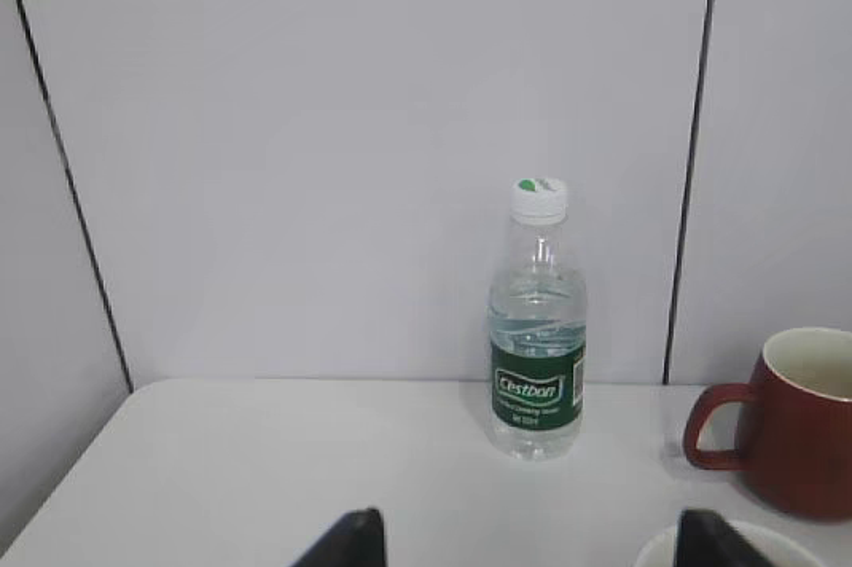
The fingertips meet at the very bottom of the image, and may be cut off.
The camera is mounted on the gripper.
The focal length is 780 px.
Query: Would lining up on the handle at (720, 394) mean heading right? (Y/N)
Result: Y
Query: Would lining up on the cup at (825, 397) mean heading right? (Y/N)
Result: Y
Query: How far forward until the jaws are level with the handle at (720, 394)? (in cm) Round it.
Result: Approx. 31 centimeters
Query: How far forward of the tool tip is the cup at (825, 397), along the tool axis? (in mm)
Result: Approx. 277 millimeters
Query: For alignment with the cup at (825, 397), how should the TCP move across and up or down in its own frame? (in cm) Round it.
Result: 16 centimeters to the right / 10 centimeters down
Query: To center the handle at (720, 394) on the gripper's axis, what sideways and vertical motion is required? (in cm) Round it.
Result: 12 centimeters to the right / 11 centimeters down
